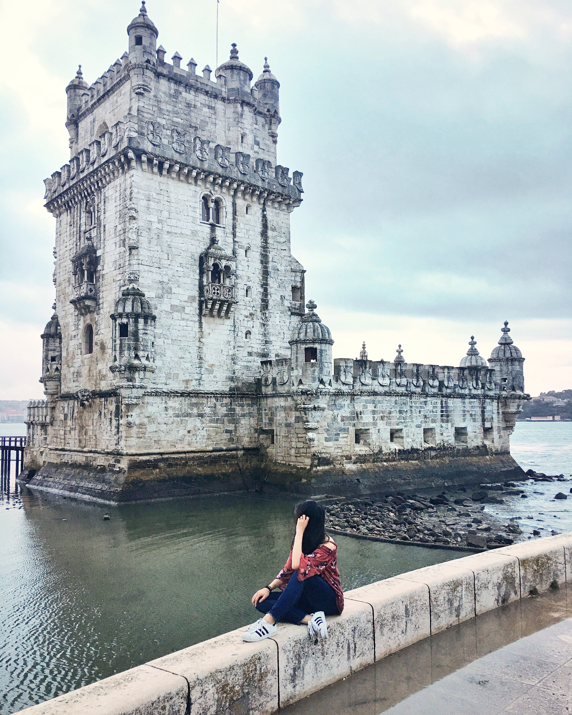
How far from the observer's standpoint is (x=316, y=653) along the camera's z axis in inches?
194

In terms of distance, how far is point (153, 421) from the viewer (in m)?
21.6

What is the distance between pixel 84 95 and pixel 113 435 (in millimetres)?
16823

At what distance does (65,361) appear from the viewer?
86.6ft

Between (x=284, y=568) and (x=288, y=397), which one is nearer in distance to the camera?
(x=284, y=568)

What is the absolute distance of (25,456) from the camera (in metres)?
29.2

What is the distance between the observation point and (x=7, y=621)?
1012 centimetres

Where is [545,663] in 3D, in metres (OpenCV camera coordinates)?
(2.31, 2.72, 5.17)

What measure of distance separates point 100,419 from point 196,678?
19.8 meters

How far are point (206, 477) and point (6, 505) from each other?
7.72m

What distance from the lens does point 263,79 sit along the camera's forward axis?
2766 cm

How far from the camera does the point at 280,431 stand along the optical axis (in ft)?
76.7

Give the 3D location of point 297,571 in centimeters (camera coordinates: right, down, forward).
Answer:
(10, 194, 527)

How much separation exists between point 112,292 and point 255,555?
1279 cm

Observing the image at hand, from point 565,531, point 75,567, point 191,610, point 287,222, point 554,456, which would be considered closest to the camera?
point 191,610

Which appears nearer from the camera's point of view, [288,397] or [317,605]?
[317,605]

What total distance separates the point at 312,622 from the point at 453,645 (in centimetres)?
172

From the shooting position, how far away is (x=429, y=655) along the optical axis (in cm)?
548

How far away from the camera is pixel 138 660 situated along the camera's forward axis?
8.33 meters

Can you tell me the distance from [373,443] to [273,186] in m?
12.2

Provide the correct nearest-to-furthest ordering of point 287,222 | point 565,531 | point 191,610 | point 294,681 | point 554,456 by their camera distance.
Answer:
point 294,681
point 191,610
point 565,531
point 287,222
point 554,456

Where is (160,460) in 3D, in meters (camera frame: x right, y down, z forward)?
(-4.67, 3.84, 21.61)

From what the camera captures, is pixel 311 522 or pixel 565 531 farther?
pixel 565 531
